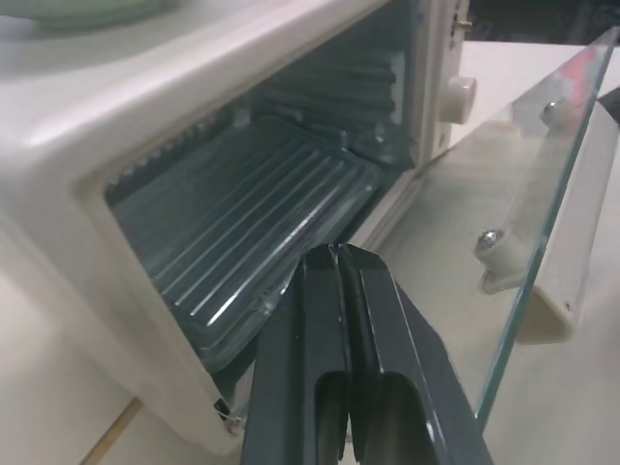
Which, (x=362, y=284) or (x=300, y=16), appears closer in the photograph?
(x=362, y=284)

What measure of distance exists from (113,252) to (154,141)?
0.100ft

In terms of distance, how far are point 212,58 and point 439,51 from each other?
0.192m

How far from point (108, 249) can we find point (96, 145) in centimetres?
2.6

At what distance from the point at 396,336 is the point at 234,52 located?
0.310 feet

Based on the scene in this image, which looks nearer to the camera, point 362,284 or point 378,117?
point 362,284

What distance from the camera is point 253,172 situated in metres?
0.318

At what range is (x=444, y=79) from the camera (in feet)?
0.895

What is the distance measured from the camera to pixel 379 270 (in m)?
0.077

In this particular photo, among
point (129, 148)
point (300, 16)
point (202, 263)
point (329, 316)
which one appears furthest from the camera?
point (202, 263)

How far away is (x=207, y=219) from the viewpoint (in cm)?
28.0

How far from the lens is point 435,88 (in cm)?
27.0

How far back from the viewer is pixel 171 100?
10.0 centimetres

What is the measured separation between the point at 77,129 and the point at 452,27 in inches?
9.65

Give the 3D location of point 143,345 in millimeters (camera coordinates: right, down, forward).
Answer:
(-50, 34, 115)

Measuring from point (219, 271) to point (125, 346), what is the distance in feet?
0.427

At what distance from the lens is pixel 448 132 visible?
324 millimetres

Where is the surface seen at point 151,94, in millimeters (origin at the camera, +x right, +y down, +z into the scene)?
(-40, -35, 96)

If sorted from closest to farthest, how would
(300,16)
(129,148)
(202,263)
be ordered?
(129,148) → (300,16) → (202,263)

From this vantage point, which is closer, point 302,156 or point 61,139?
point 61,139

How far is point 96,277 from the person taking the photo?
98 mm

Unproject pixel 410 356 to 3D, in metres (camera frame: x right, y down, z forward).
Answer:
(0.016, 0.020, 0.061)

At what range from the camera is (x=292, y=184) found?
305 mm
